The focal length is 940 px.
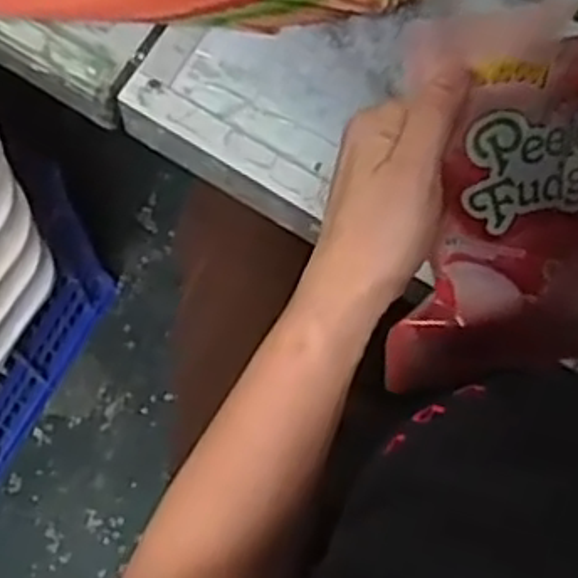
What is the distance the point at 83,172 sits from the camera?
1.26 metres

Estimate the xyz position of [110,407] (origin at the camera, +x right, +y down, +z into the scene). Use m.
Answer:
(-0.240, 0.159, 1.241)

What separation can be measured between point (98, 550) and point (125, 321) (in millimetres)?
314

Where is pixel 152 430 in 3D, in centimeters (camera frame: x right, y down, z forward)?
(-18.2, 18.8, 122.8)

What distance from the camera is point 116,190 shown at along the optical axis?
1285 mm

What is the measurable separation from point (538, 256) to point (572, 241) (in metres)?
0.02

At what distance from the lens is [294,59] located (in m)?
0.67

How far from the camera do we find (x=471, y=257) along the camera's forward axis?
499 millimetres

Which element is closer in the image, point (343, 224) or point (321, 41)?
point (343, 224)

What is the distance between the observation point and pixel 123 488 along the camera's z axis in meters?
1.21

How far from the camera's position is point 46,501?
3.954ft

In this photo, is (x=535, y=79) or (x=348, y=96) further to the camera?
(x=348, y=96)

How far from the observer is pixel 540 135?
0.46m

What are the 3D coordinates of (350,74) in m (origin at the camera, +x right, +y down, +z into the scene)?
(0.042, -0.149, 0.669)

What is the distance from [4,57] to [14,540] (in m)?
0.72

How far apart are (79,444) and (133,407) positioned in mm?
86

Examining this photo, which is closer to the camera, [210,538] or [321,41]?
[210,538]

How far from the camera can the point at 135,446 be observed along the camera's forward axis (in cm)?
121.7

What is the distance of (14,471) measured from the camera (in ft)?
3.96

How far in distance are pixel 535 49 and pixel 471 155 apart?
0.06 m

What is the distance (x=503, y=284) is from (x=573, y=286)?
0.04 meters
